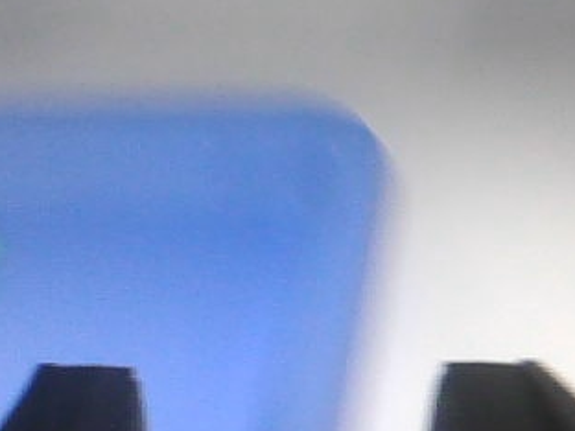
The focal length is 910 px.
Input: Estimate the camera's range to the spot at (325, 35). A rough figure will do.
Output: 38 centimeters
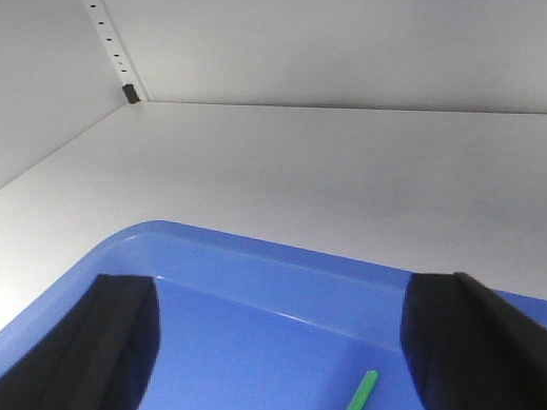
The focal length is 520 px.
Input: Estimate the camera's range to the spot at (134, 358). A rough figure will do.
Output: 10 centimeters
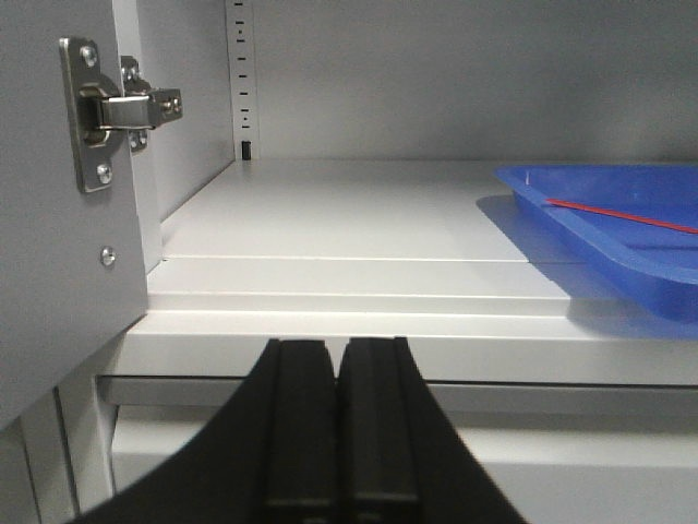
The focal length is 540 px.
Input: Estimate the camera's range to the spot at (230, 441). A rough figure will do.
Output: 8 centimeters
